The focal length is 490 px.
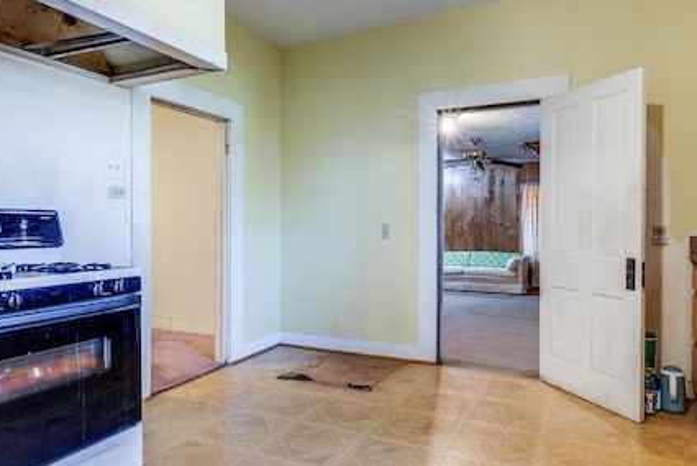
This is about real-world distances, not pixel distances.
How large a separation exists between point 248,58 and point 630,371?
360 centimetres

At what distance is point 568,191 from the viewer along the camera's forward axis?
3265mm

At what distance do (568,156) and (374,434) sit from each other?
2.16 meters

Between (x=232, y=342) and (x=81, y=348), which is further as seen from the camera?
(x=232, y=342)

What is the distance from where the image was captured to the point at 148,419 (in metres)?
2.87

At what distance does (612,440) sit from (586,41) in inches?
100

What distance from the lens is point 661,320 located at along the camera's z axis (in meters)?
3.18

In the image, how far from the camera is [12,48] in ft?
7.52

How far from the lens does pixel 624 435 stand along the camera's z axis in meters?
2.66

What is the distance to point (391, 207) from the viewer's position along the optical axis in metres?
4.10

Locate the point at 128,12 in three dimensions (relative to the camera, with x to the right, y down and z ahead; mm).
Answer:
(-910, -914, 1976)

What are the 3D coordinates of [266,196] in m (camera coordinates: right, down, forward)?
(-0.74, -0.34, 4.39)

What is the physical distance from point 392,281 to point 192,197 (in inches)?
90.5

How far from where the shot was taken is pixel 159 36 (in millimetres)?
2131

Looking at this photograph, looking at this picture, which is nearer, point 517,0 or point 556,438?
point 556,438

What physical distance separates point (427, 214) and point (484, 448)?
1888 millimetres

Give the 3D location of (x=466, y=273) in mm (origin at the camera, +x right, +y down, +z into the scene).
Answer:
(2056, 692, 8551)

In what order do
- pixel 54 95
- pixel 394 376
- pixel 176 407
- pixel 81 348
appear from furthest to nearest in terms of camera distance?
1. pixel 394 376
2. pixel 176 407
3. pixel 54 95
4. pixel 81 348

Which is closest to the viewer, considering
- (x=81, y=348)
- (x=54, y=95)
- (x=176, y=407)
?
(x=81, y=348)

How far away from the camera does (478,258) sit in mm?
9370

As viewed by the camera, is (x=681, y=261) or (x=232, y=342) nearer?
(x=681, y=261)

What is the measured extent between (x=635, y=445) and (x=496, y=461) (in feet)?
2.54

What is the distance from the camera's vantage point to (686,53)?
122 inches
